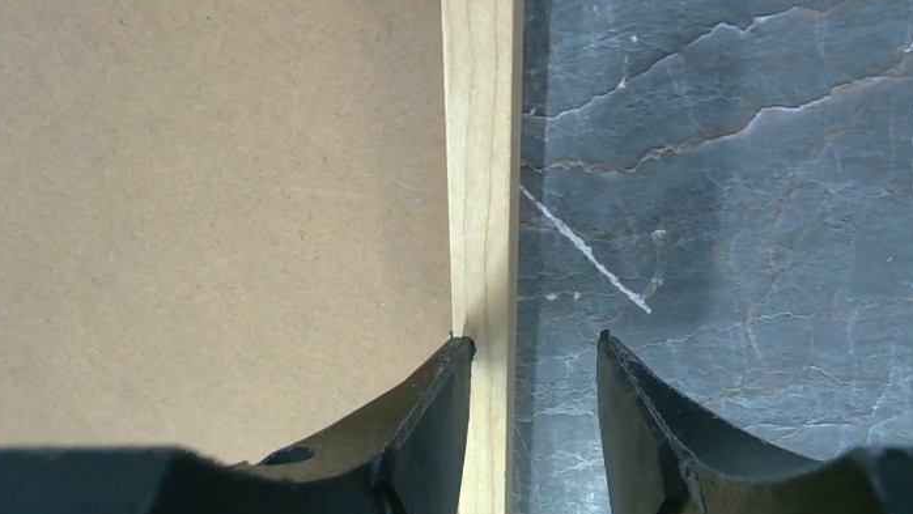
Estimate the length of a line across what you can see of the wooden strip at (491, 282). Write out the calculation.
Actual span ≈ 1.7 cm
Opposite edges: (451, 282), (516, 282)
Span in the image = 516 - 451 = 65 px
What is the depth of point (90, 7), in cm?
13.4
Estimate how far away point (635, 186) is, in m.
0.14
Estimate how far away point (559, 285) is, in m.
0.16
